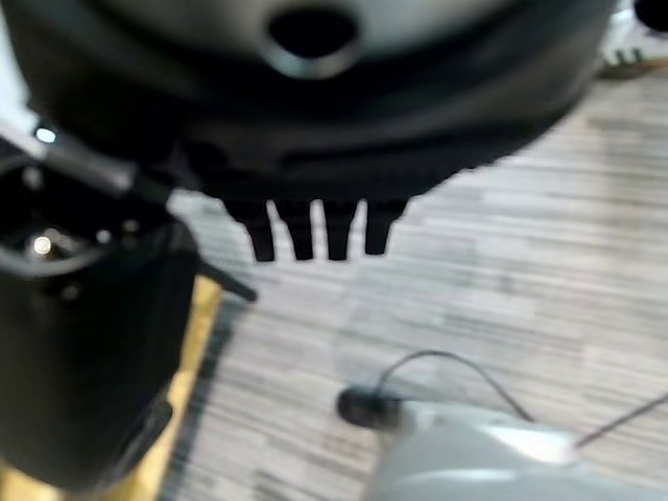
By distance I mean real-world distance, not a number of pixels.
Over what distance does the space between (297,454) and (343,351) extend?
194 mm

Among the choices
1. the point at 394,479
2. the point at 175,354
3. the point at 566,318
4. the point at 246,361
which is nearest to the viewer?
the point at 175,354

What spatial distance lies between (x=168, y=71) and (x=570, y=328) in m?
0.627

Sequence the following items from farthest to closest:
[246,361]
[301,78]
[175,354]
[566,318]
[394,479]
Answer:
[246,361]
[566,318]
[394,479]
[175,354]
[301,78]

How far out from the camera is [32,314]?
6.5cm

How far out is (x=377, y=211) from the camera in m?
0.108

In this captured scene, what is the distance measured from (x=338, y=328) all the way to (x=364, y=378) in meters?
0.103

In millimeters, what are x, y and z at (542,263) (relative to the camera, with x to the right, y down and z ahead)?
(366, 4, 546)

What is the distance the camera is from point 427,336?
561 millimetres

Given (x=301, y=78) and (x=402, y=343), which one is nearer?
(x=301, y=78)

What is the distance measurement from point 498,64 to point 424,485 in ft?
0.588

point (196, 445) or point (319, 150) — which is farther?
point (196, 445)

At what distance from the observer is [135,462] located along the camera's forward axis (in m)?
0.115

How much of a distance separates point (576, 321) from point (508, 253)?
0.149 meters

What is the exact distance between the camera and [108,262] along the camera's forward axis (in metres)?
0.071

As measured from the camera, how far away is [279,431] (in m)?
0.579

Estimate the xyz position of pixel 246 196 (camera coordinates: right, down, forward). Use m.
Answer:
(-0.020, -0.015, 0.073)

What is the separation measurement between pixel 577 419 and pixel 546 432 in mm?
360

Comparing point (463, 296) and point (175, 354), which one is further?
point (463, 296)

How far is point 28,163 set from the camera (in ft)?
0.251

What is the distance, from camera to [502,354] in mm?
519

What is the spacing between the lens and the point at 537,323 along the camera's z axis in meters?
0.519

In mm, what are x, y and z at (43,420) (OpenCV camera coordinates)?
(-71, 39, 77)
